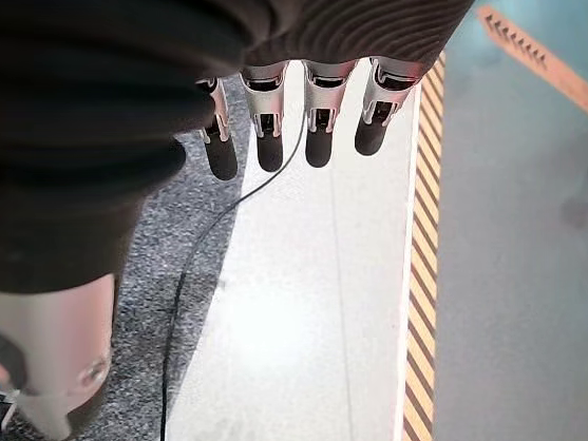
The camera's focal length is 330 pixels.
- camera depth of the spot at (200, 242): 55.5 cm
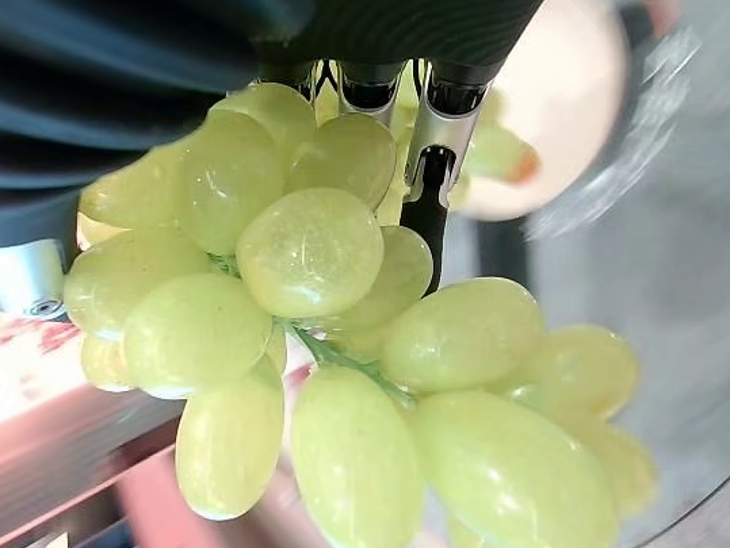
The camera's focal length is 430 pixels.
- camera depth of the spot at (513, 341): 8.0 cm
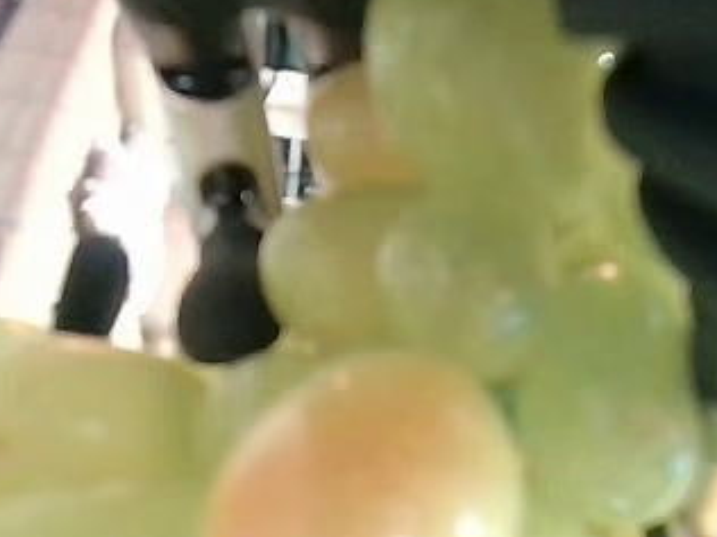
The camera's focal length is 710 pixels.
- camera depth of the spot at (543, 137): 7.3 cm
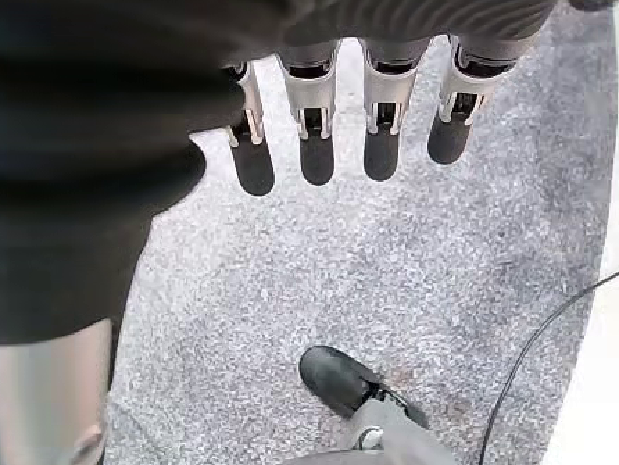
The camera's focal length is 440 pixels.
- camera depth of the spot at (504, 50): 10.8 cm
